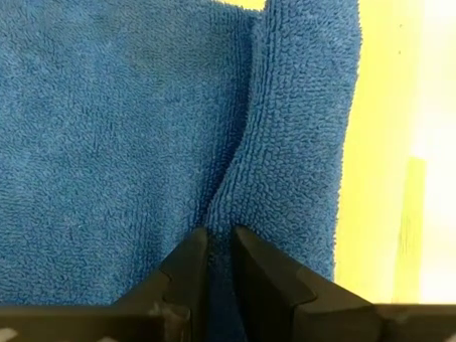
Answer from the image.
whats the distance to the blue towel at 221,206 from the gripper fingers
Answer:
About 1.4cm.
